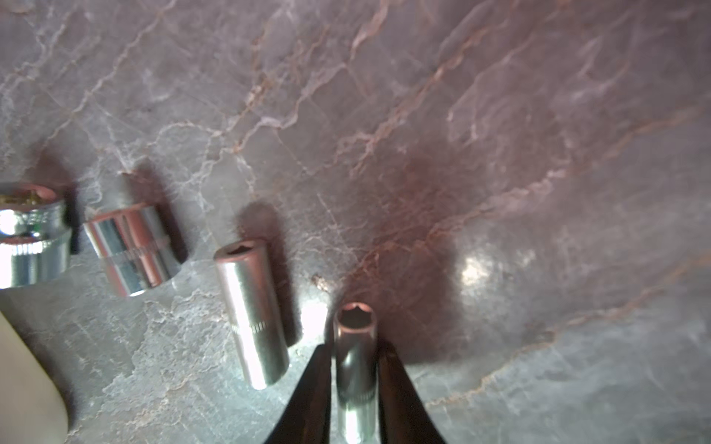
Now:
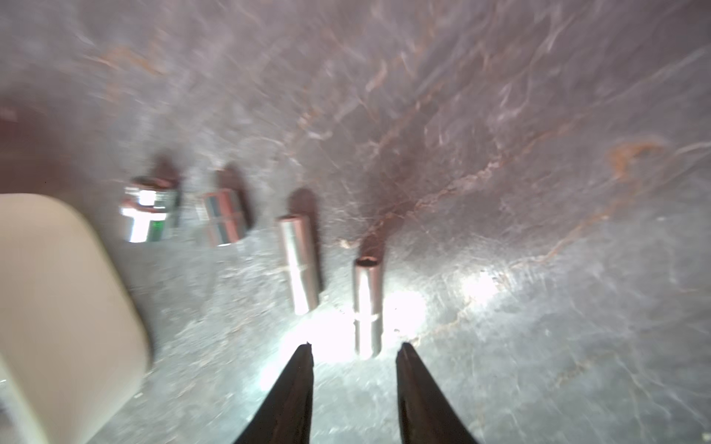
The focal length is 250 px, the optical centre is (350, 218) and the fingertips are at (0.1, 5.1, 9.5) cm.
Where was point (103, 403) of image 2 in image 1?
out of view
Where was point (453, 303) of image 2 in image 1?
[478, 367]
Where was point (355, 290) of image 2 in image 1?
[338, 359]
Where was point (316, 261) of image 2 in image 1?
[280, 308]
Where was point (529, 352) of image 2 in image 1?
[579, 429]
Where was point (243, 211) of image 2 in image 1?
[168, 236]
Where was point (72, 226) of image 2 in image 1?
out of view
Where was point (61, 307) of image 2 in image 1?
out of view
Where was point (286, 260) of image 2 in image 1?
[234, 318]
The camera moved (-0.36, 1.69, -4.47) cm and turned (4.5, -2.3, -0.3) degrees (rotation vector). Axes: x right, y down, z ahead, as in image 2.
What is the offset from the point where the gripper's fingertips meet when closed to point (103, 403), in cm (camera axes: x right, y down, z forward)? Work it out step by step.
In image 1: out of view, so can't triangulate
Depth by eye: about 13.3 cm
Right of the camera: about -13.2 cm
Down from the camera: about 9.2 cm
From the fingertips = (right, down, depth) - fingertips = (-13.2, 9.2, 13.3) - (0.1, 5.1, 9.5) = (-13.3, 4.1, 3.8) cm
Would closing now pinch that exact spot? no
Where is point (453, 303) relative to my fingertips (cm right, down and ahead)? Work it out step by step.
In image 1: (478, 367)
Lens distortion: small
Corrected for the turn = (478, 367) rotated by (-4.5, 2.3, 0.3) degrees = (497, 400)
Disparity in y = 400 - 303 = 97 px
Pixels from centre = 400 - 218 = 182 px
Depth = (focal length * move down - pixels from centre * move ahead) / disparity = (250 * 1.69 - 182 * (-4.47)) / 97 = (422.5 - (-813.54)) / 97 = 1236.04 / 97 = 12.7 cm
Right of the camera: about 5.3 cm
Down from the camera: about 4.1 cm
From the fingertips = (right, down, depth) - fingertips = (5.3, 4.1, 12.7) - (0.1, 5.1, 9.5) = (5.2, -1.0, 3.2) cm
Would closing now pinch that exact spot? no
